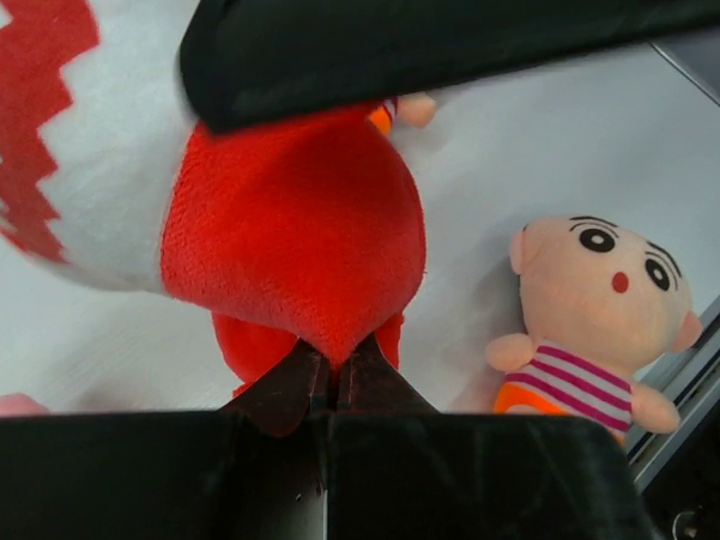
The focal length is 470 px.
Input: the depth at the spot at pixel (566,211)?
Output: About 39.9 centimetres.
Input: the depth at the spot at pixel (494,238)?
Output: About 38.5 centimetres.
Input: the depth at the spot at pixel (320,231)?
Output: About 10.6 centimetres.
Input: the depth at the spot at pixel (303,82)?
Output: About 6.3 centimetres.
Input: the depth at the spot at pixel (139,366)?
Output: About 32.8 centimetres.
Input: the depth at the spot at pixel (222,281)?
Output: About 10.8 centimetres.
